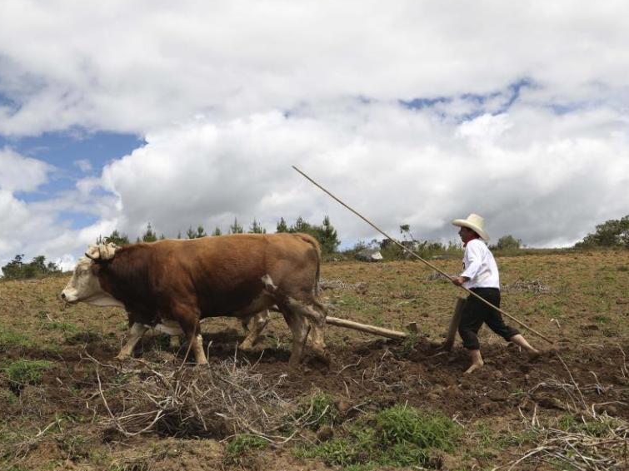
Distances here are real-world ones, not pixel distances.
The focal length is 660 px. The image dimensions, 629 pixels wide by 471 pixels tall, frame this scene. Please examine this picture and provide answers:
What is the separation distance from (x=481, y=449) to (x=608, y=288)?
1073cm

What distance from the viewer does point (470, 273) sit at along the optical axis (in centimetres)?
811

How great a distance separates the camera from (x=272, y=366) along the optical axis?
8121 mm

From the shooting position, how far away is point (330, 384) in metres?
7.27

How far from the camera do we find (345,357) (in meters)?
8.85

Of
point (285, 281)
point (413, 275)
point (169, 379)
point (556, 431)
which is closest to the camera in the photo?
point (556, 431)

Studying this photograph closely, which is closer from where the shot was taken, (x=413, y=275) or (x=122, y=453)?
(x=122, y=453)

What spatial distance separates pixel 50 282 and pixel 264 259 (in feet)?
39.1

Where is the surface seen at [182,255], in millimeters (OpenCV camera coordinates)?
(-1819, 283, 9048)

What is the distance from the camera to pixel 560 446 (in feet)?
15.5

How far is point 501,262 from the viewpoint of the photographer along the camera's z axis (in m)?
21.1

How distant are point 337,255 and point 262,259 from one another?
19.2 metres

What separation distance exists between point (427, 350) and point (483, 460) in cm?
414

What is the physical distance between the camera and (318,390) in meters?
6.41

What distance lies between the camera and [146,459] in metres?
4.89

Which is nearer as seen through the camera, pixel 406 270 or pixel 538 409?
pixel 538 409

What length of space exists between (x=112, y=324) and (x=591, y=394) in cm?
804

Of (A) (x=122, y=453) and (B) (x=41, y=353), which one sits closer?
(A) (x=122, y=453)

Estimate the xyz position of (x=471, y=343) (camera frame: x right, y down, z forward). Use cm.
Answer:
(191, 132, 806)

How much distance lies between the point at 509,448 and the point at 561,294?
977 cm

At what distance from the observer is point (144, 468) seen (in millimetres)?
4819

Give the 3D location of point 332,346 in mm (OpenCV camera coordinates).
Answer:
(269, 1640, 9707)

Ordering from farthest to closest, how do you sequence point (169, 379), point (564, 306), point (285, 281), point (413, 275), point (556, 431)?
point (413, 275)
point (564, 306)
point (285, 281)
point (169, 379)
point (556, 431)
